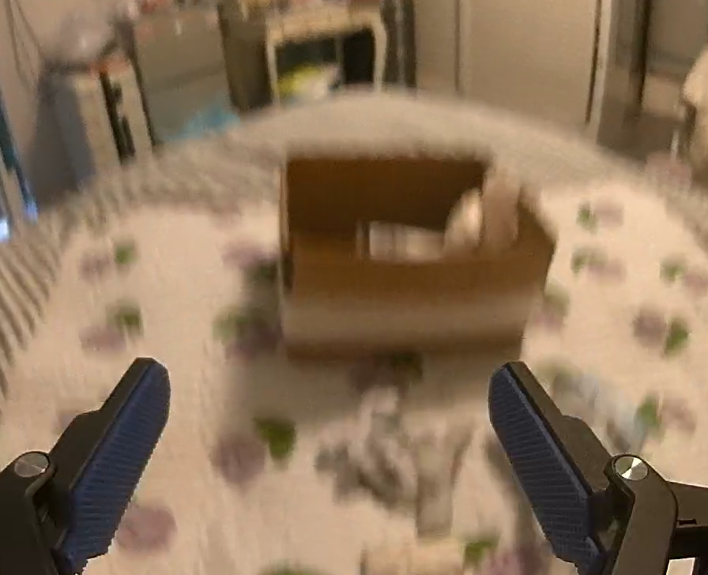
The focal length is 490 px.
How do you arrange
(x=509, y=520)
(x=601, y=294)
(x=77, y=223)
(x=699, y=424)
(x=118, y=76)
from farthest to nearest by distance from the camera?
1. (x=118, y=76)
2. (x=77, y=223)
3. (x=601, y=294)
4. (x=699, y=424)
5. (x=509, y=520)

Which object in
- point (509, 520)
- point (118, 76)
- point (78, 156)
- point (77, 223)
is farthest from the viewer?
point (78, 156)

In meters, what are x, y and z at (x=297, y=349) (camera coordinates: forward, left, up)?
(0.365, 0.042, -0.047)

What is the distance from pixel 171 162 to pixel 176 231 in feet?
0.631

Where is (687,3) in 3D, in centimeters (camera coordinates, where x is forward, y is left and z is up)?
(223.1, -224.6, 176.6)

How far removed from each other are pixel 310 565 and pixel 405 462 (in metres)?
0.098

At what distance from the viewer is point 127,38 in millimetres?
1537

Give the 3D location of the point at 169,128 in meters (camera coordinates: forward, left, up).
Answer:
(1.799, 0.747, 0.637)

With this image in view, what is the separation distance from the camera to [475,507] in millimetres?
296

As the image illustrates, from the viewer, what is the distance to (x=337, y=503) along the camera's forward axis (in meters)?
0.304

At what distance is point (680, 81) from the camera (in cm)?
254.3

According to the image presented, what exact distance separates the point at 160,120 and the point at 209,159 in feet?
4.341

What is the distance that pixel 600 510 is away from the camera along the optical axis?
0.069 meters

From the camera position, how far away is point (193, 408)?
0.357 m

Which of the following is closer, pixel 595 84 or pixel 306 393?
pixel 306 393

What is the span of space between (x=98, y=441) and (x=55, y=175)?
2251 millimetres

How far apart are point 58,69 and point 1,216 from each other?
67.6cm

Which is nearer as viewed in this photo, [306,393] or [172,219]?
[306,393]

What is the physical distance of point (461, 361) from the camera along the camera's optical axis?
1.308ft

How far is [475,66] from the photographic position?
2.489m

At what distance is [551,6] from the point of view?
1.979 metres

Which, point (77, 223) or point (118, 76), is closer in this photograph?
point (77, 223)

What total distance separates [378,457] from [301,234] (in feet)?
0.834
